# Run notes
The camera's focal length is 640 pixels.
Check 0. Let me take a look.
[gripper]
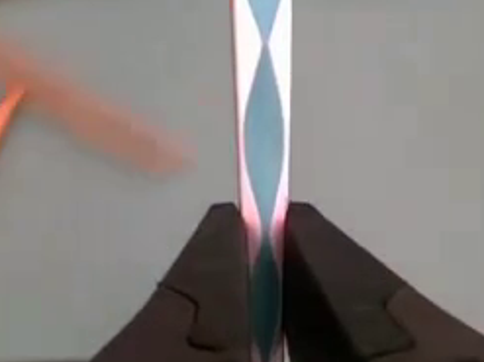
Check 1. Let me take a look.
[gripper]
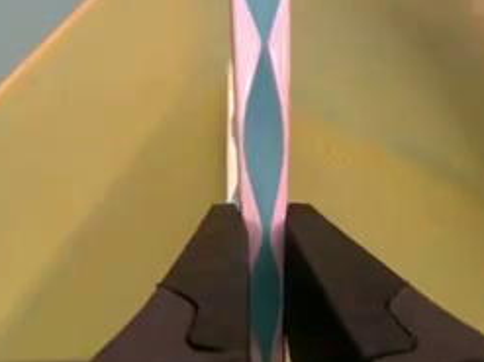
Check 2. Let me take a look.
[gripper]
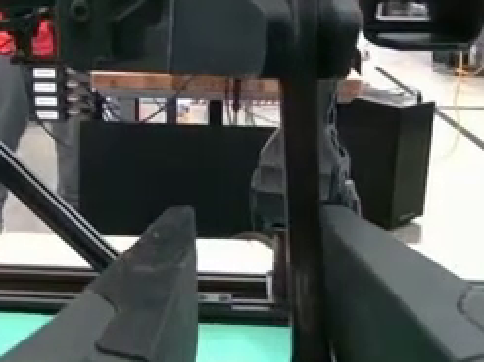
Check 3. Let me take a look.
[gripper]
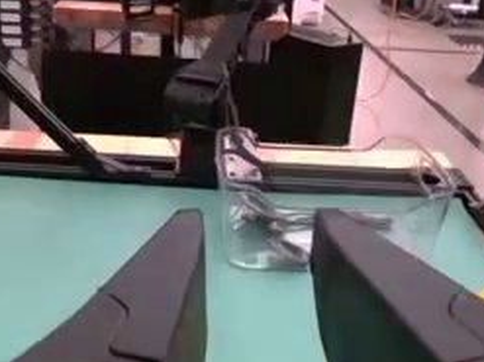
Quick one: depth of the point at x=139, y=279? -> 7.7 centimeters
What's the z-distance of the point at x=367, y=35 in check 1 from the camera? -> 19.2 centimeters
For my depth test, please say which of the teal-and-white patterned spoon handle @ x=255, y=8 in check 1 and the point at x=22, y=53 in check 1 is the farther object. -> the point at x=22, y=53 in check 1
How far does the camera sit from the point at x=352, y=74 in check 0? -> 22.4 centimeters
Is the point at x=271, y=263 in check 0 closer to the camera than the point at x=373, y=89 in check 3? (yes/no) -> yes
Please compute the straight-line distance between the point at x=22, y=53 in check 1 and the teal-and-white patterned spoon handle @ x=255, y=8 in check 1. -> 14.7 centimeters
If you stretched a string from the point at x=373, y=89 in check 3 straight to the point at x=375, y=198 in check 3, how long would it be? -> 346.5 centimeters
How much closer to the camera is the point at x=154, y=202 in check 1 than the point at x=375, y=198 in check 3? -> 69.8 centimeters
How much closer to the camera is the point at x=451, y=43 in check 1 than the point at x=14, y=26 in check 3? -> 206.2 centimeters
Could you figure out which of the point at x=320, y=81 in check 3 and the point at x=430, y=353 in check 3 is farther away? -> the point at x=320, y=81 in check 3
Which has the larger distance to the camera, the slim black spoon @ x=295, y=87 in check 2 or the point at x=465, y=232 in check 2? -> the point at x=465, y=232 in check 2
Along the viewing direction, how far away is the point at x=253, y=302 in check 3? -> 65.6 centimeters
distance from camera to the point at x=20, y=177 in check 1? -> 14.1 centimeters
